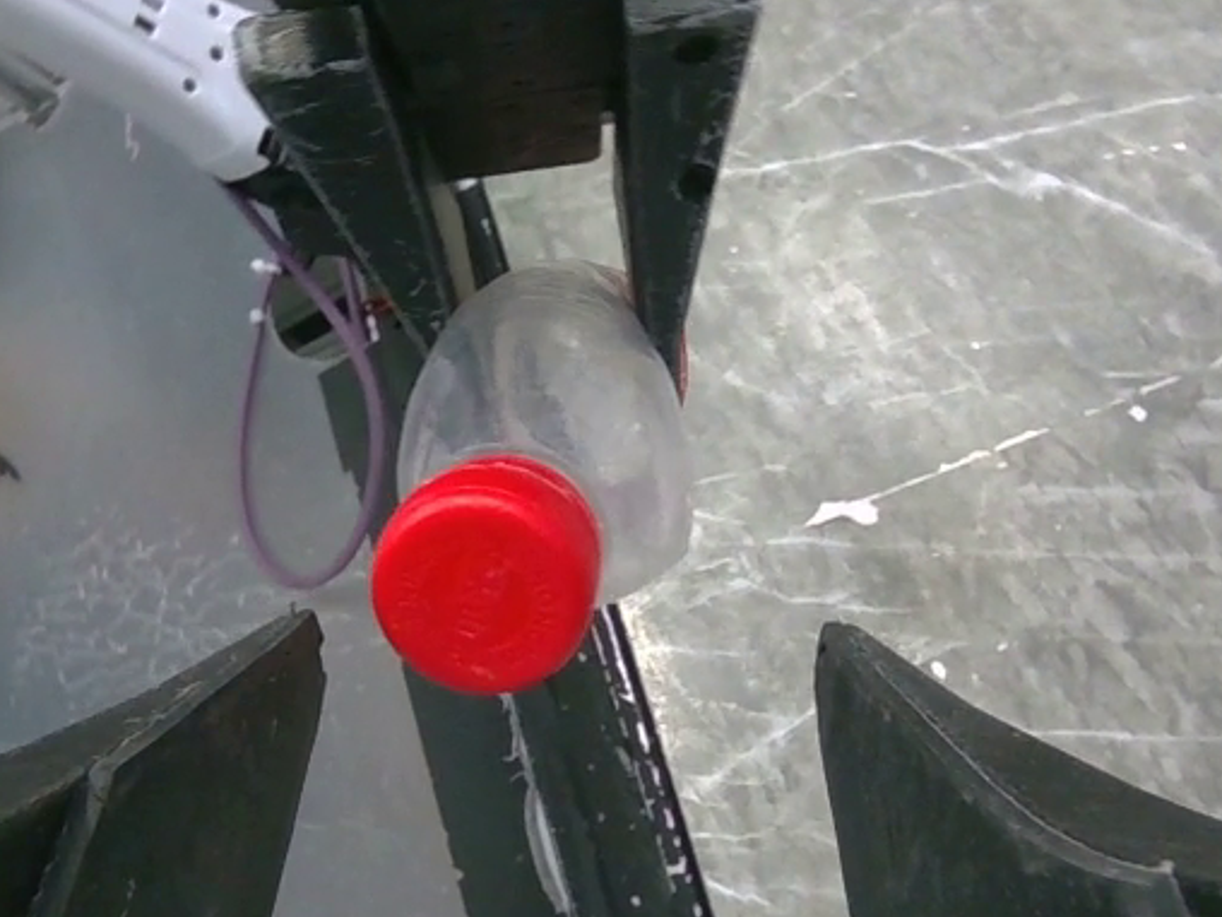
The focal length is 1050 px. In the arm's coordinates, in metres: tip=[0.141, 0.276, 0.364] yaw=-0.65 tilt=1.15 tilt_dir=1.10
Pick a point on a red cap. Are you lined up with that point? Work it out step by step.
Red cap: pixel (489, 542)
Where the gripper would land if lowered straight down: (562, 643)
Gap right in the image ~ -0.005 m
Gap up in the image ~ 0.013 m
Image right, in the arm's axes = (cos(yaw), sin(yaw)) = (cos(-0.65), sin(-0.65)) = (0.796, -0.605)
Image up, in the arm's axes = (-sin(yaw), cos(yaw)) = (0.605, 0.796)
Move = gap right * image right + gap up * image up = -0.005 * (0.796, -0.605) + 0.013 * (0.605, 0.796) = (0.004, 0.013) m
New position = tip + move = (0.141, 0.276) + (0.004, 0.013) = (0.145, 0.289) m
Distance to move = sqrt(0.004**2 + 0.013**2) = 0.014 m
Lined up (within 0.02 m)? 0.014 < 0.02, so yes
